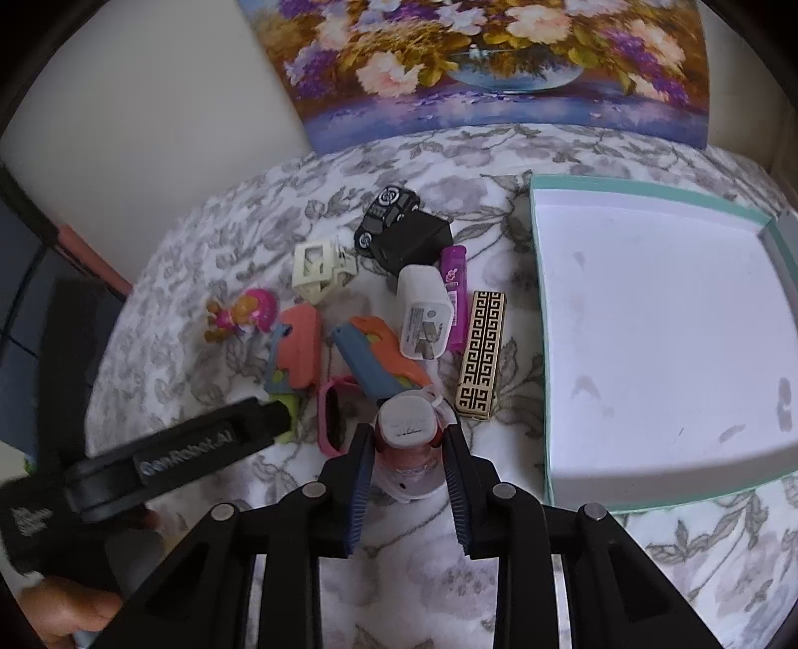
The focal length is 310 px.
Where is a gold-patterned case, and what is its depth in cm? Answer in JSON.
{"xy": [481, 354], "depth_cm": 17.5}
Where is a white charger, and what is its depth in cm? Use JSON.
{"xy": [423, 314], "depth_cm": 16.5}
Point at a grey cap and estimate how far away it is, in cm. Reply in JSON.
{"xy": [406, 424], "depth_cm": 11.0}
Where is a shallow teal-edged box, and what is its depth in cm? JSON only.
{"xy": [648, 325], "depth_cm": 15.5}
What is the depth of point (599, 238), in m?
0.192
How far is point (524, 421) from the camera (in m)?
0.165
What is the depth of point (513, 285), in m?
0.203
